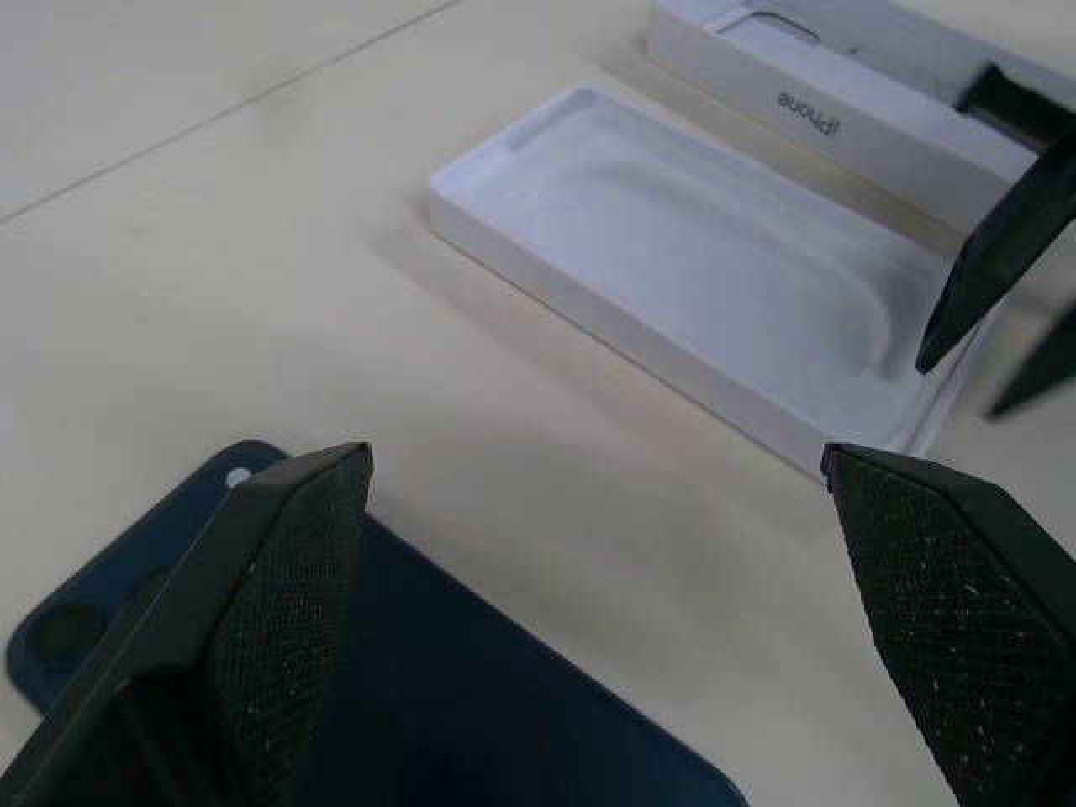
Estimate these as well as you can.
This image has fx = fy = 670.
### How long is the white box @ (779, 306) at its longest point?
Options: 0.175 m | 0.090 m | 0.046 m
0.175 m

